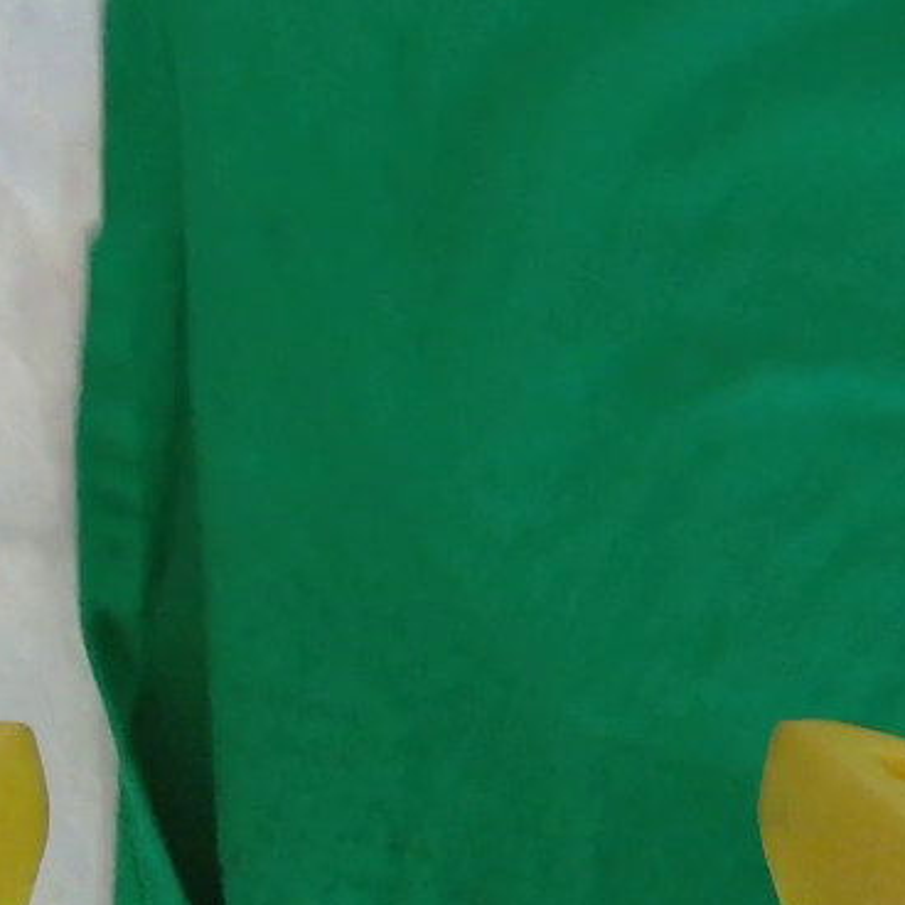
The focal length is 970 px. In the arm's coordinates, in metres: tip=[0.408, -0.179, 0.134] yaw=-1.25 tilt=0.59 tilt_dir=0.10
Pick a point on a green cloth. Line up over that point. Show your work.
Green cloth: pixel (640, 338)
Going straight down, the gripper lands at: (326, 643)
Offset right in the picture: about 0.067 m
Offset up in the picture: about 0.063 m
Picture right, in the arm's axes = (cos(yaw), sin(yaw)) = (cos(-1.25), sin(-1.25)) = (0.315, -0.949)
Picture up, in the arm's axes = (-sin(yaw), cos(yaw)) = (0.949, 0.315)
Move = offset right * picture right + offset up * picture up = 0.067 * (0.315, -0.949) + 0.063 * (0.949, 0.315) = (0.081, -0.044) m
New position = tip + move = (0.408, -0.179) + (0.081, -0.044) = (0.489, -0.223) m
Length of the move = sqrt(0.081^2 + (-0.044)^2) = 0.092 m
Lined up before moving (within 0.02 m)? 0.092 >= 0.02, so no
